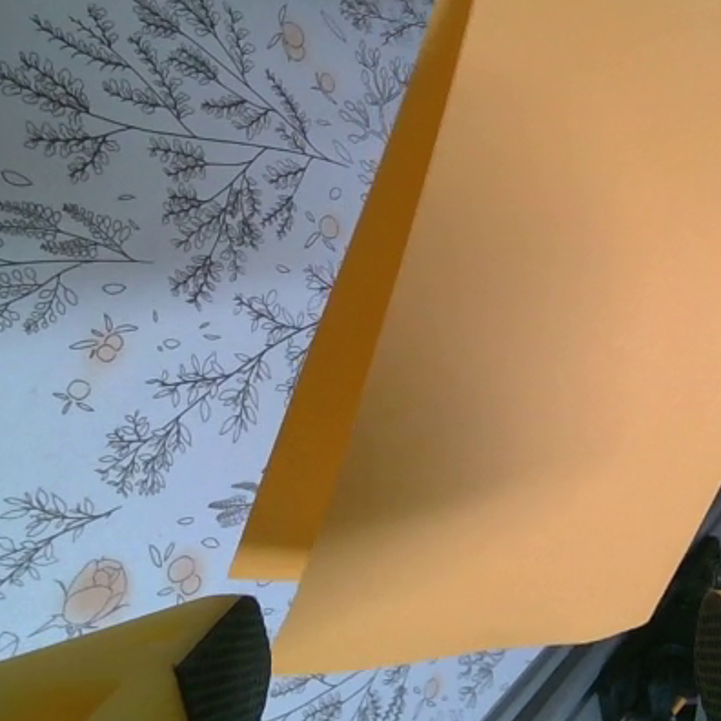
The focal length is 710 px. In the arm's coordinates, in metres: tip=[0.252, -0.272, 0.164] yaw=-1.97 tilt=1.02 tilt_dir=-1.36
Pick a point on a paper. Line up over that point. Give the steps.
Paper: at (563, 392)
Going straight down, the gripper lands at: (348, 595)
Error right in the picture: about 0.028 m
Error up in the picture: about 0.031 m
Picture right, in the arm's axes = (cos(yaw), sin(yaw)) = (cos(-1.97), sin(-1.97)) = (-0.389, -0.921)
Picture up, in the arm's axes = (-sin(yaw), cos(yaw)) = (0.921, -0.389)
Move = error right * picture right + error up * picture up = 0.028 * (-0.389, -0.921) + 0.031 * (0.921, -0.389) = (0.018, -0.038) m
New position = tip + move = (0.252, -0.272) + (0.018, -0.038) = (0.270, -0.310) m
Distance to move = sqrt(0.018^2 + (-0.038)^2) = 0.042 m
Lined up before the move (within 0.02 m)? 0.042 >= 0.02, so no
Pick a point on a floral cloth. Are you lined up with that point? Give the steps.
Floral cloth: at (135, 119)
Going straight down, the gripper lands at: (348, 595)
Error right in the picture: about 0.026 m, after correcting for the viewing angle (in raw pixels, the point is left of the landing spot)
Error up in the picture: about 0.116 m
Picture right, in the arm's axes = (cos(yaw), sin(yaw)) = (cos(-1.97), sin(-1.97)) = (-0.389, -0.921)
Picture up, in the arm's axes = (-sin(yaw), cos(yaw)) = (0.921, -0.389)
Move = error right * picture right + error up * picture up = 0.026 * (-0.389, -0.921) + 0.116 * (0.921, -0.389) = (0.097, -0.069) m
New position = tip + move = (0.252, -0.272) + (0.097, -0.069) = (0.349, -0.341) m
Distance to move = sqrt(0.097^2 + (-0.069)^2) = 0.119 m
Lined up (within 0.02 m)? 0.119 >= 0.02, so no
